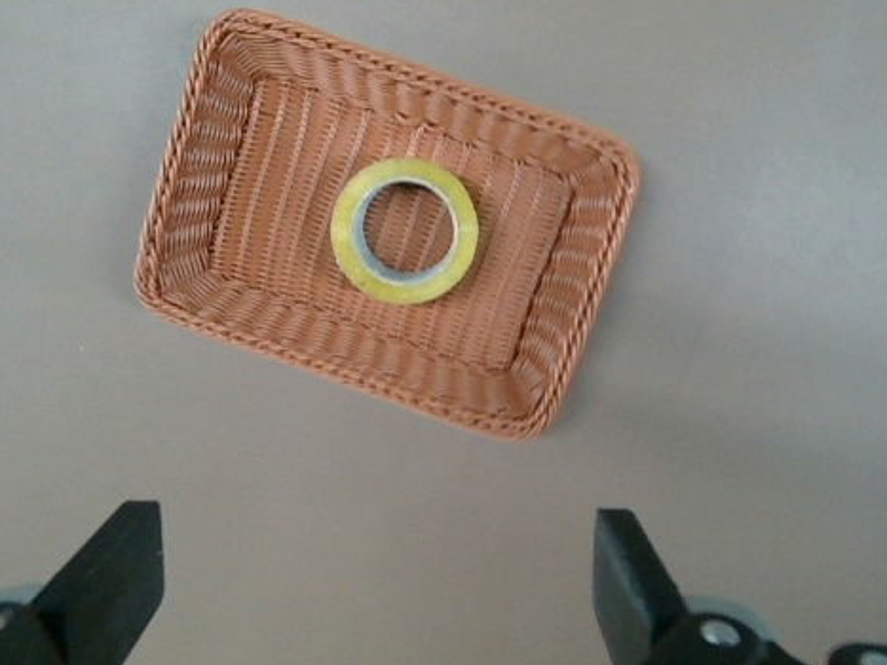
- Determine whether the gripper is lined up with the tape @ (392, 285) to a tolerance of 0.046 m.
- yes
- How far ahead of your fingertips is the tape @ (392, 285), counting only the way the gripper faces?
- Ignoring sideways offset, the tape @ (392, 285) is ahead of the fingertips along the gripper's axis by 409 mm.
